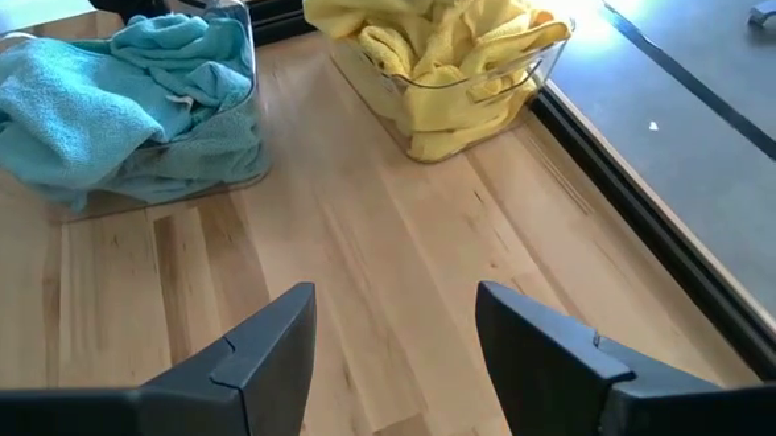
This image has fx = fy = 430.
In the image, to point at the yellow microfiber towel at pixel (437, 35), up or down for the end effector?
A. up
B. down
=> A.
What distance along the pointing axis separates the jaws from the yellow microfiber towel?
A. 22.5 inches
B. 6.3 inches
C. 3.3 inches
D. 11.9 inches
=> D.
Sideways move to line up with the yellow microfiber towel, please.
A. right 2.1 inches
B. left 2.1 inches
=> A.
